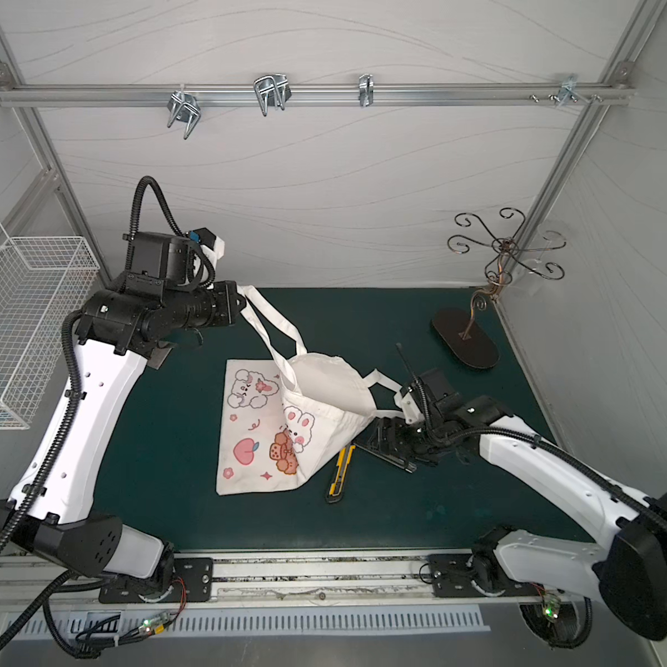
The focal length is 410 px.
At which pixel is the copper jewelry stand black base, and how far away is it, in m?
(452, 327), 1.114 m
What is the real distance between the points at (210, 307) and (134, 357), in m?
0.166
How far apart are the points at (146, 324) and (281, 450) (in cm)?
55.4
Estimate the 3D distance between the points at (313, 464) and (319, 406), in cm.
12.4
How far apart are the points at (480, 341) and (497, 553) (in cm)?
59.3
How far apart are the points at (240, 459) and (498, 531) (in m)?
0.509
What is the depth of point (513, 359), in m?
1.080
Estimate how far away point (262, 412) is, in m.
0.974
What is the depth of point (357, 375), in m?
0.943
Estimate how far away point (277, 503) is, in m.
0.846
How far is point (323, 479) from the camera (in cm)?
85.2
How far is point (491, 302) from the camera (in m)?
1.240
